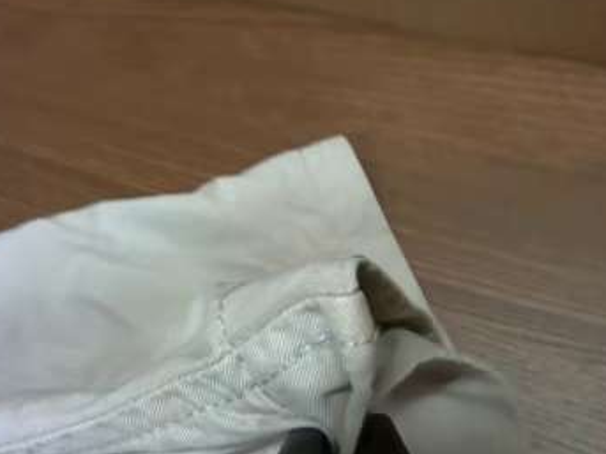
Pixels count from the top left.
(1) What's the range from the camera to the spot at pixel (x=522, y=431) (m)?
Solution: Its depth is about 0.253 metres.
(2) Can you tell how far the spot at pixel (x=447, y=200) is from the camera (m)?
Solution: Approximately 0.314 metres.
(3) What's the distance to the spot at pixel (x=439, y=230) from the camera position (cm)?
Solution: I'd estimate 30.7 centimetres.
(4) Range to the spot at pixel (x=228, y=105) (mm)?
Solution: Its depth is about 385 millimetres.
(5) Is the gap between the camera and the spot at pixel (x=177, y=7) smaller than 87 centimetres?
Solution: Yes.
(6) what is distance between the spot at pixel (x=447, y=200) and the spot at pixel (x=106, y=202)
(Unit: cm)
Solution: Roughly 20.1 centimetres.
